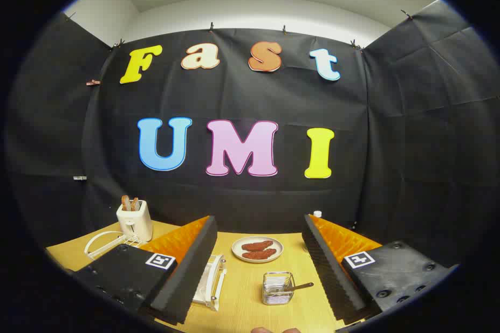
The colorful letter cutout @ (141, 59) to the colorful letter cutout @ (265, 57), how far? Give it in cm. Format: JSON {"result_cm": 78.6}
